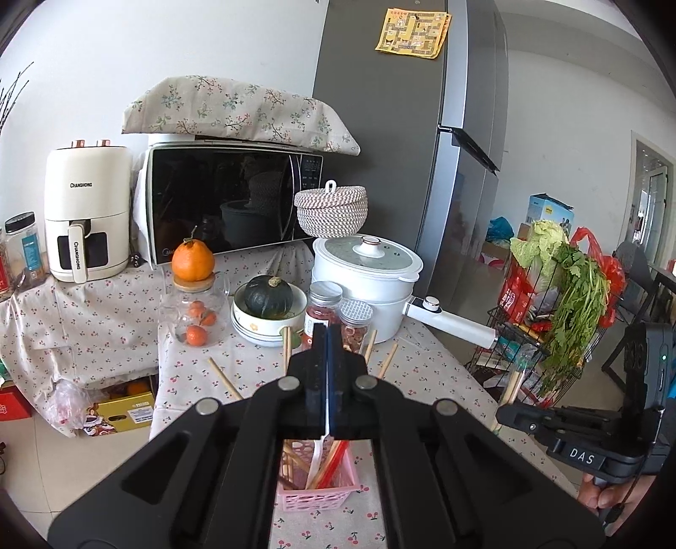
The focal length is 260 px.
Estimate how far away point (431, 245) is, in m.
0.69
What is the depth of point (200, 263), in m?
0.41
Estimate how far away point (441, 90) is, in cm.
55.1
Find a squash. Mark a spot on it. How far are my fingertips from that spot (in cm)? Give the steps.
Where the fingertips would meet: at (325, 333), depth: about 13.1 cm
Squash: at (268, 296), depth: about 48.2 cm
Forward = object depth - fingertip depth = 48.2 - 13.1 = 35.1 cm
Right of the fingertips: about -10.8 cm
Down from the fingertips: about 2.3 cm
Straight-line distance = sqrt(forward^2 + right^2 + down^2) = sqrt(35.1^2 + (-10.8)^2 + 2.3^2) = 36.8 cm
